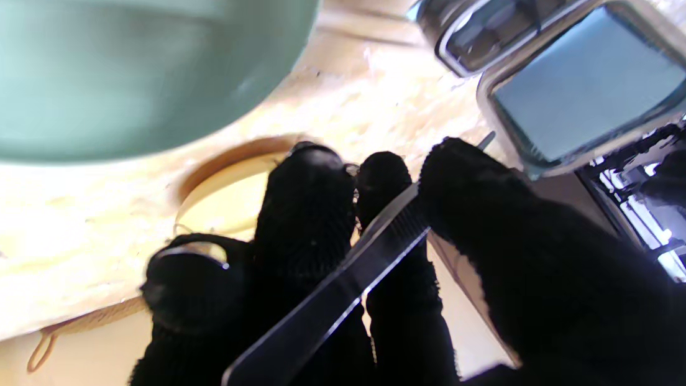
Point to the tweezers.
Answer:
[333, 295]

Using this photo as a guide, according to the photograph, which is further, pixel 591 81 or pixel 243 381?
pixel 591 81

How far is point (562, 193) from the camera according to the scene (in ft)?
2.55

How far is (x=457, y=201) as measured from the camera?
0.08 m

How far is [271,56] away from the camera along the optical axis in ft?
0.33

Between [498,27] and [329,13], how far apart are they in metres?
0.08

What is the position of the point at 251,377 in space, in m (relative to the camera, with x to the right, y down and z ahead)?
(-0.018, 0.036, 0.065)

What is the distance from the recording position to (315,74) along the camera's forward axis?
14.9 cm

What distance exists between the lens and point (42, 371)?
1.102 ft

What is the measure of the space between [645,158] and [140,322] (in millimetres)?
1376

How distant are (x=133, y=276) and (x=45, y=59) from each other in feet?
0.94

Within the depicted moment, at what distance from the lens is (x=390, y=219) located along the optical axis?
0.303 ft

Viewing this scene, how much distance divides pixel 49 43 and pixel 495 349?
65.3 cm

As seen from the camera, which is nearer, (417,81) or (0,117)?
(0,117)

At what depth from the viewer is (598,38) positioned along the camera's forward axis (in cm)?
14.7

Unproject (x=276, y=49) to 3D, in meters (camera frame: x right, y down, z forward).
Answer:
(-0.019, -0.042, 0.099)

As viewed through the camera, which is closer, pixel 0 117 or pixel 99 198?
pixel 0 117

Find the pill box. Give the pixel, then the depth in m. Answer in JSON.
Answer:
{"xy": [507, 15], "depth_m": 0.145}

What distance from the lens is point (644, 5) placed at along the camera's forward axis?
0.14 metres
